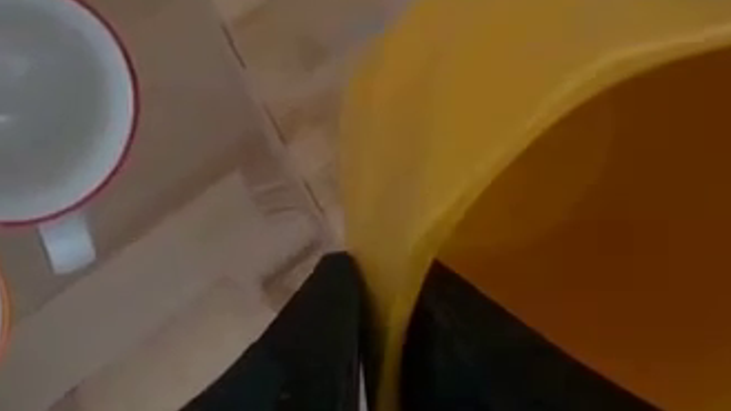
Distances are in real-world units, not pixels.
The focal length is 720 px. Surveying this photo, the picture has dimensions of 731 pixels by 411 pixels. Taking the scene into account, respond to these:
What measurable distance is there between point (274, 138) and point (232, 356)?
0.217 metres

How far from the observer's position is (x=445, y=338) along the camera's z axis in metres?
0.079

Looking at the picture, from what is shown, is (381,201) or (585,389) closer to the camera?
(585,389)

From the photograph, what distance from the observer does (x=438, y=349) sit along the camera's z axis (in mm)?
80

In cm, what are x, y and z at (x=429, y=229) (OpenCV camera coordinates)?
(0.7, 0.3, 8.6)

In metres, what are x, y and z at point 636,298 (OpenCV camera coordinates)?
(0.056, 0.019, 0.154)

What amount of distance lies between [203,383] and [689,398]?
0.309 m

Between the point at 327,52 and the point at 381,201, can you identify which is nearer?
the point at 381,201

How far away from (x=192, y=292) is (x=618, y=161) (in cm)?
28.2

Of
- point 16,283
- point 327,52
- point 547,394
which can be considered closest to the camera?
point 547,394

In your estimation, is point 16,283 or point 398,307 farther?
point 16,283

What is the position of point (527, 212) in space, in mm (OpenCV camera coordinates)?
(35, 1, 160)

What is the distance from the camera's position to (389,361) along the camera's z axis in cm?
9.1

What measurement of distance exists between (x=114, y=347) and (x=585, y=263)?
284 millimetres

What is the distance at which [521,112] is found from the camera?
0.087m

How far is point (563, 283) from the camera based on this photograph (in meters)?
0.160

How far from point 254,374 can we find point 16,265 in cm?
31.6

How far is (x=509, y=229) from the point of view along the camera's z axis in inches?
6.31

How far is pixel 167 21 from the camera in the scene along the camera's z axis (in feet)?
1.164

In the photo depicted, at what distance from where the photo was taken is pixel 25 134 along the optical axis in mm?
330

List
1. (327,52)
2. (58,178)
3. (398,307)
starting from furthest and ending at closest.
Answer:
1. (58,178)
2. (327,52)
3. (398,307)

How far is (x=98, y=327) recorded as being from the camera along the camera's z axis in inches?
14.41

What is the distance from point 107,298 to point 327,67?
208 millimetres
